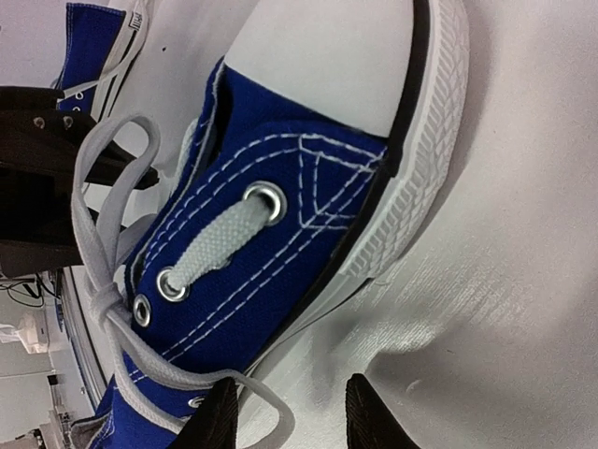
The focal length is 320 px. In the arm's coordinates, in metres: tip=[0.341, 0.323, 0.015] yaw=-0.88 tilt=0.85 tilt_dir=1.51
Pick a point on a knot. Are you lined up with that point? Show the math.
Knot: at (108, 296)
Going straight down, the gripper lands at: (328, 371)
Offset right in the picture ≈ -0.040 m
Offset up in the picture ≈ 0.029 m
Picture right, in the arm's axes = (cos(yaw), sin(yaw)) = (cos(-0.88), sin(-0.88)) = (0.637, -0.771)
Picture up, in the arm's axes = (-sin(yaw), cos(yaw)) = (0.771, 0.637)
Move = offset right · picture right + offset up · picture up = -0.040 · (0.637, -0.771) + 0.029 · (0.771, 0.637) = (-0.003, 0.049) m
Target = tip + move = (0.341, 0.323) + (-0.003, 0.049) = (0.338, 0.372) m
Length of the move = √((-0.003)² + 0.049²) = 0.049 m
Lined up (within 0.02 m)? 0.049 ≥ 0.02, so no
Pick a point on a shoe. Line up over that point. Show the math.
Shoe: at (316, 187)
Going straight down, the gripper lands at: (328, 371)
Offset right in the picture ≈ 0.024 m (measured parallel to the ground, though from here the point appears left of the landing spot)
Offset up in the picture ≈ 0.056 m
Picture right, in the arm's axes = (cos(yaw), sin(yaw)) = (cos(-0.88), sin(-0.88)) = (0.637, -0.771)
Picture up, in the arm's axes = (-sin(yaw), cos(yaw)) = (0.771, 0.637)
Move = offset right · picture right + offset up · picture up = 0.024 · (0.637, -0.771) + 0.056 · (0.771, 0.637) = (0.058, 0.017) m
Target = tip + move = (0.341, 0.323) + (0.058, 0.017) = (0.399, 0.340) m
Length of the move = √(0.058² + 0.017²) = 0.060 m
Lined up already (within 0.02 m)? 0.060 ≥ 0.02, so no
